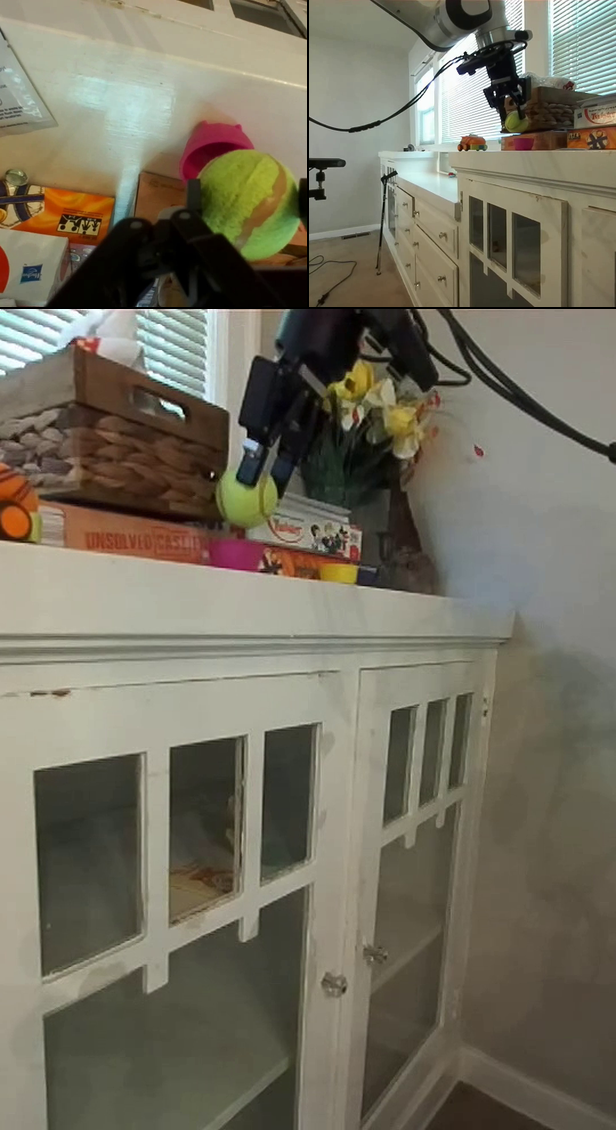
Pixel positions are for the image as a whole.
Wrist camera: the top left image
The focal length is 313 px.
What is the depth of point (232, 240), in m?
0.154
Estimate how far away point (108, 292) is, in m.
0.086
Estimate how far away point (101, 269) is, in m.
0.094
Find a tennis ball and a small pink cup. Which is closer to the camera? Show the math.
Tennis ball: at (246, 209), depth ~ 15.3 cm
Small pink cup: at (219, 135), depth ~ 21.3 cm
Depths: 15.3 < 21.3
Answer: tennis ball
